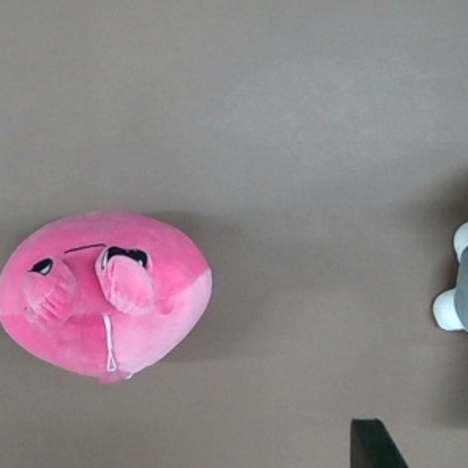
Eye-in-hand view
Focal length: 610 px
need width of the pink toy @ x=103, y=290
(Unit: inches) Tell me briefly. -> Close to 6.1 inches.
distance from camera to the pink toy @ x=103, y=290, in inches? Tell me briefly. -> Roughly 17.4 inches.
